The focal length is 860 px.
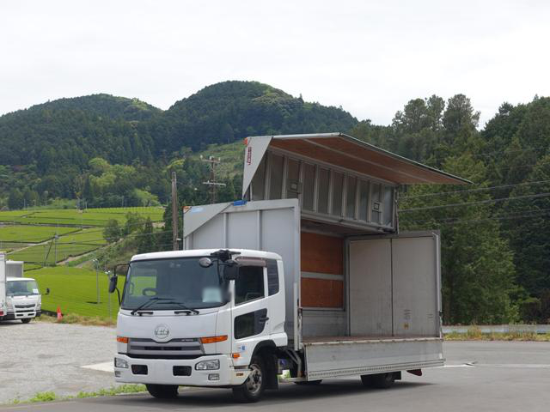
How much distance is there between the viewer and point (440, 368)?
23625 millimetres

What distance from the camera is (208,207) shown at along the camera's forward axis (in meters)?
15.4

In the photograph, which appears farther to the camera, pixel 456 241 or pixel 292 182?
pixel 456 241

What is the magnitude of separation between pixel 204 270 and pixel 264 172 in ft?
8.73

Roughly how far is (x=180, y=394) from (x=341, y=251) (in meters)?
5.44

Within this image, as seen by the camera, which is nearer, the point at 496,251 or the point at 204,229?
the point at 204,229

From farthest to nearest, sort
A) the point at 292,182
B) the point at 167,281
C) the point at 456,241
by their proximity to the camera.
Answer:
the point at 456,241, the point at 292,182, the point at 167,281

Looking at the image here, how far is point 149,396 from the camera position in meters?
15.3

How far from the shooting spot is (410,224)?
7781cm

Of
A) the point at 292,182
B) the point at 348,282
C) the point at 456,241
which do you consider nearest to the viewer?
the point at 292,182

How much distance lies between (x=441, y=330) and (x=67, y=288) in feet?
214

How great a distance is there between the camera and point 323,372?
14508 millimetres

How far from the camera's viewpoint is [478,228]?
7756 cm

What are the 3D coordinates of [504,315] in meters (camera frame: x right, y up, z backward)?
(20.19, -9.66, -75.62)

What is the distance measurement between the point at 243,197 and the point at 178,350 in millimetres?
3128

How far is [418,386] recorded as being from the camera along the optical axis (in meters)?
17.8

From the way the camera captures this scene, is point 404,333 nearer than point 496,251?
Yes

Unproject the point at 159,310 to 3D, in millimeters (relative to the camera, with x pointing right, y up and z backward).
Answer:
(-1781, -1609, -13219)

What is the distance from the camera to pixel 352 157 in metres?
16.5

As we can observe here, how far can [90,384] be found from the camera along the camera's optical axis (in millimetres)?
17516

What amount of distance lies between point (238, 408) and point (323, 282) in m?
6.04

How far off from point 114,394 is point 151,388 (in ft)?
5.49

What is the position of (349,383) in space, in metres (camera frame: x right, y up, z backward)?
(1.65, -3.93, -19.02)
